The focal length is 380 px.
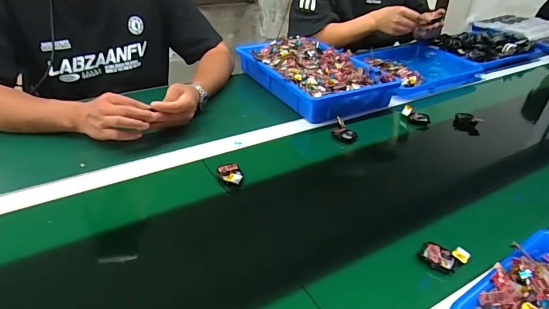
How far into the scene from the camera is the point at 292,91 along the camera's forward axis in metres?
0.795

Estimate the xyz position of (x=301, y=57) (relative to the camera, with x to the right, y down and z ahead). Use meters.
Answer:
(0.069, -0.244, 0.958)

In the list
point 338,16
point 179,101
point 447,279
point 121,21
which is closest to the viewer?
point 447,279

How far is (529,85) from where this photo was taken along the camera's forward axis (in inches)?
64.99

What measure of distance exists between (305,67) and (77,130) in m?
0.517

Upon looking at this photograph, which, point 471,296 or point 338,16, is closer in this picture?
point 471,296

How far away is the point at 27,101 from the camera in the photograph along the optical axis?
0.668m

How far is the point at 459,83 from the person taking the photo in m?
1.025

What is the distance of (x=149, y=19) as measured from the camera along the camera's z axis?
87.0cm

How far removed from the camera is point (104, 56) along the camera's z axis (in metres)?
0.850

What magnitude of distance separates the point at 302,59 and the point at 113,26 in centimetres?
44.4

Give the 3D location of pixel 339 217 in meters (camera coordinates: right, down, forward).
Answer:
(0.275, 0.265, 1.607)

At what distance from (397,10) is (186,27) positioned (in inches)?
22.75

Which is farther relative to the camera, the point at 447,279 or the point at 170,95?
the point at 170,95

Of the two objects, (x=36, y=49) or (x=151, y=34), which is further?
(x=151, y=34)

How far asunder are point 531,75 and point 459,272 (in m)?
1.539

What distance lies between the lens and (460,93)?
1.073 meters

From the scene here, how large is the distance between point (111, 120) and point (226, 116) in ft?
0.801

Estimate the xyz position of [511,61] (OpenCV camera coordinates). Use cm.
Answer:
(71.1, -27.9, 113.5)

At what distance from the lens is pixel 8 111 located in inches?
26.18

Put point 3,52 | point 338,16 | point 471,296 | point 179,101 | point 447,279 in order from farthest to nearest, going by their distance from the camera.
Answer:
point 338,16 > point 3,52 > point 179,101 > point 447,279 > point 471,296

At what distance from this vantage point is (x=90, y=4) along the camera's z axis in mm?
804

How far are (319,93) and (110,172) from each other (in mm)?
420
